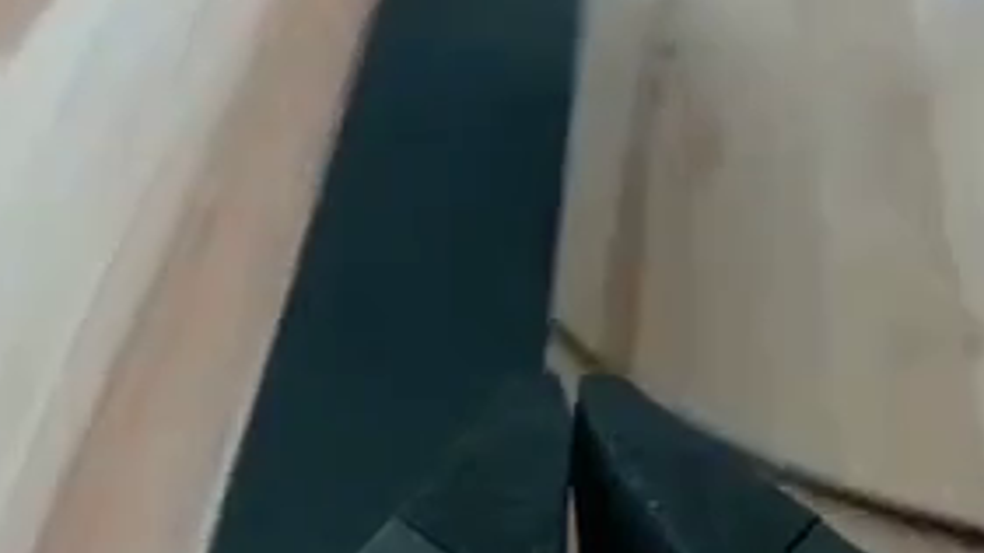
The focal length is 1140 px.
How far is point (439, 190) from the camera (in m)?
0.297
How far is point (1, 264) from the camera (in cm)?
26.6
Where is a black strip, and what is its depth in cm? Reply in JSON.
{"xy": [414, 327], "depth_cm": 26.8}
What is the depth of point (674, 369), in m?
0.279
